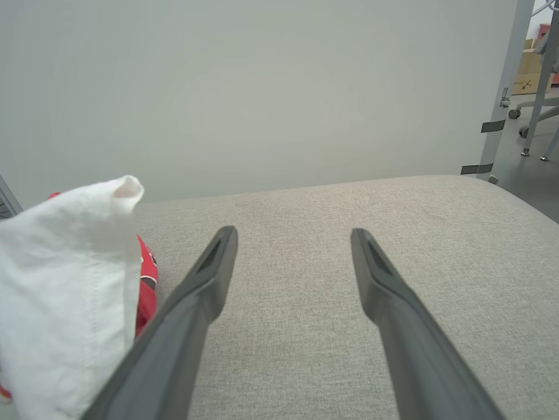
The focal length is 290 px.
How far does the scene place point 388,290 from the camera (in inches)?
3.01

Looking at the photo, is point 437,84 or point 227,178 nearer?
point 437,84

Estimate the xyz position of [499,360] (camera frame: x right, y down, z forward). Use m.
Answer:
(0.153, 0.105, 0.191)

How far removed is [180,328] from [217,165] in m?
0.613

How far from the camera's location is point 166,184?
69.4 centimetres

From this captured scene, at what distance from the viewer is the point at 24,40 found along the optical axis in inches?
21.24

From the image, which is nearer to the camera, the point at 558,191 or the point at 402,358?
the point at 402,358

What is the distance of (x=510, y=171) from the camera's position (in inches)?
49.47

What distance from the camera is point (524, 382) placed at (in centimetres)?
17.7

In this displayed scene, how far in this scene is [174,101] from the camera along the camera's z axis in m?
0.585

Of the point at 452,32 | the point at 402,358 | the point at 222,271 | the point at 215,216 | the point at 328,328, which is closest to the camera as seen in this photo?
the point at 402,358

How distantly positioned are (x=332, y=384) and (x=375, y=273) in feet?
0.475

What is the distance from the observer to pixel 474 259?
276 mm

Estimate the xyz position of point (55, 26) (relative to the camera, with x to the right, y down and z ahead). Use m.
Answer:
(-0.426, -0.348, 0.523)

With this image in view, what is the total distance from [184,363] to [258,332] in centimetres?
17.2

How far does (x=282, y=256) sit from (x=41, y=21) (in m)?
0.647

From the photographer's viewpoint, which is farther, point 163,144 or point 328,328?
point 163,144

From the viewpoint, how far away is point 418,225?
33.3 cm

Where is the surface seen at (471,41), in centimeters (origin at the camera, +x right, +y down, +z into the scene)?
(34.4, -30.1, 49.1)

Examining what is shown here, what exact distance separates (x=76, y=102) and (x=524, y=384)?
0.806 meters

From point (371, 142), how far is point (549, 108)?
173.9cm

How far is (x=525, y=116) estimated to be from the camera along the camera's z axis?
1.742 metres

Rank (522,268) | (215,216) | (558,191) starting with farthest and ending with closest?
(558,191) → (215,216) → (522,268)
